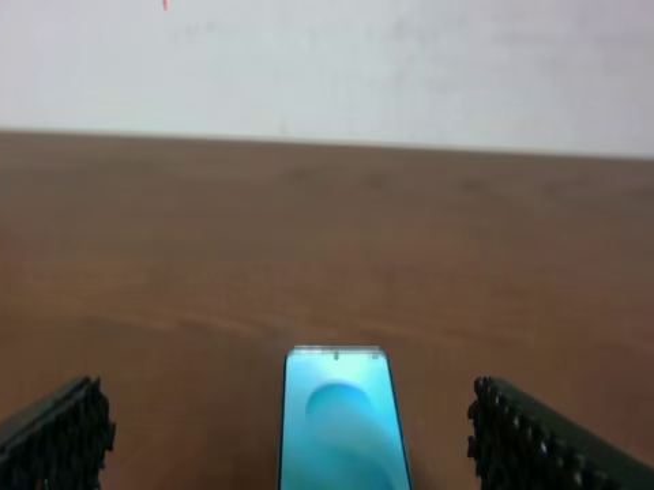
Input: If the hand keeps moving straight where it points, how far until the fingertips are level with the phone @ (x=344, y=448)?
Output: 0.097 meters.
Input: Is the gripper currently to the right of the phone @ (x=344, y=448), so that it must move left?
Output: No.
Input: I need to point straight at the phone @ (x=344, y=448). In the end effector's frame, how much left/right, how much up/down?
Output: 0.026 meters right and 0.134 meters down.
